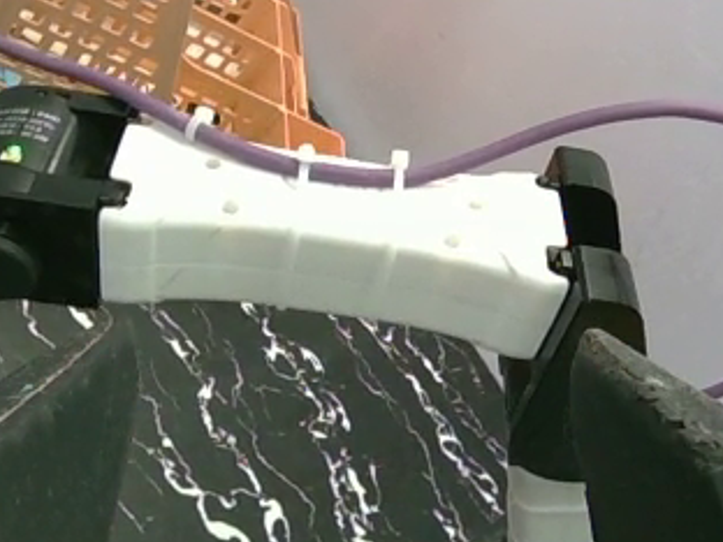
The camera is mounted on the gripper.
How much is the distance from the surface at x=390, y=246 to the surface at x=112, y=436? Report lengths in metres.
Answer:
Measured point to point, the surface at x=390, y=246 and the surface at x=112, y=436 are 0.21 m apart.
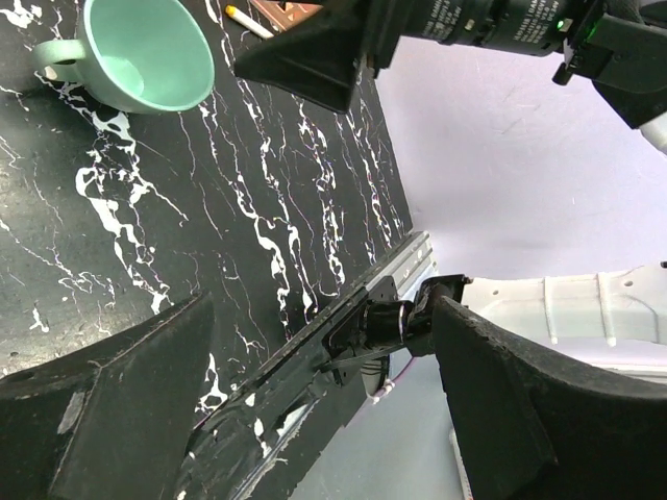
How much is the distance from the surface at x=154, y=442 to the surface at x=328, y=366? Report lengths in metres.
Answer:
Measured point to point, the surface at x=154, y=442 and the surface at x=328, y=366 are 0.39 m apart.
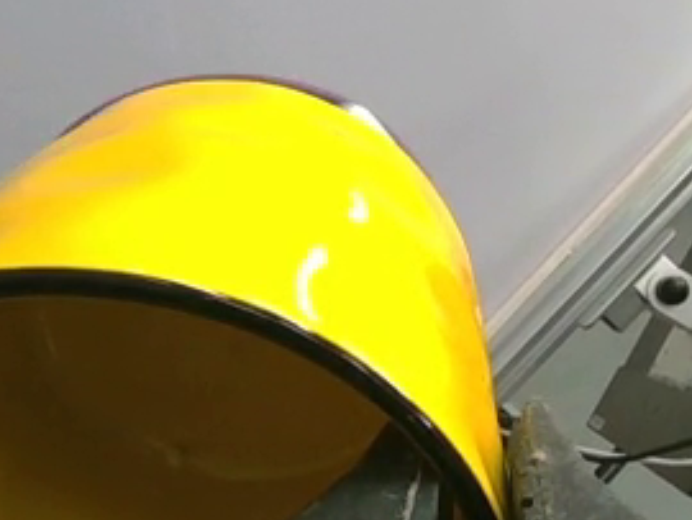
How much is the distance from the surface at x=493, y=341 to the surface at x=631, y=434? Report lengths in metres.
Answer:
Measured point to point, the surface at x=493, y=341 and the surface at x=631, y=434 are 0.12 m apart.
